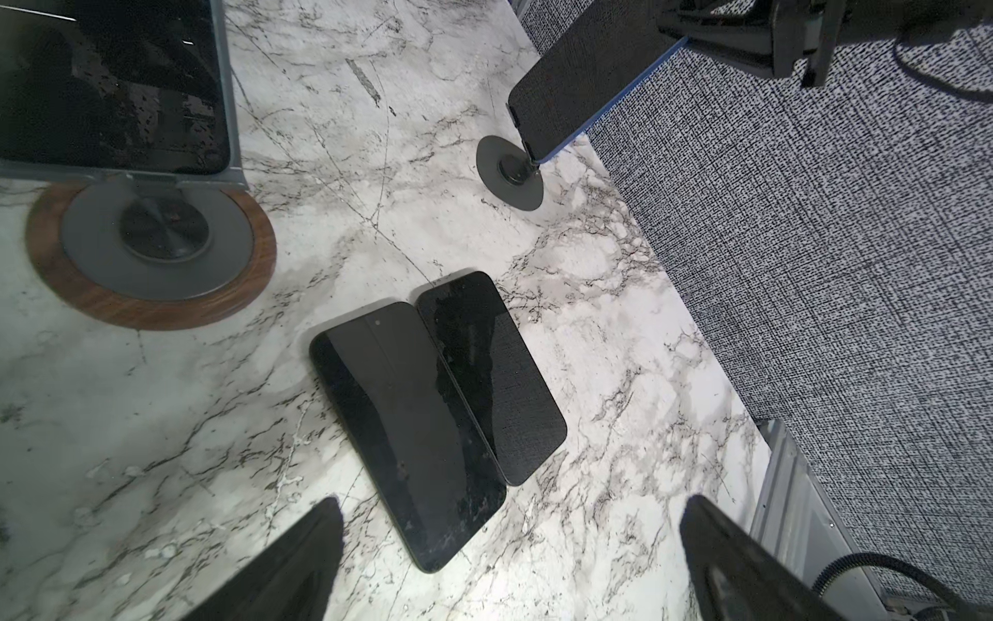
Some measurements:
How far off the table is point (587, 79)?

It's 11 cm up.

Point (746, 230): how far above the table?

It's 8 cm up.

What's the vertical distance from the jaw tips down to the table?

The tips are 14 cm up.

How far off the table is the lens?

It's 23 cm up.

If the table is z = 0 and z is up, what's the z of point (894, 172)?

Its height is 22 cm.

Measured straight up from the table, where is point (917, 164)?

Its height is 23 cm.

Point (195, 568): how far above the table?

Its height is 0 cm.

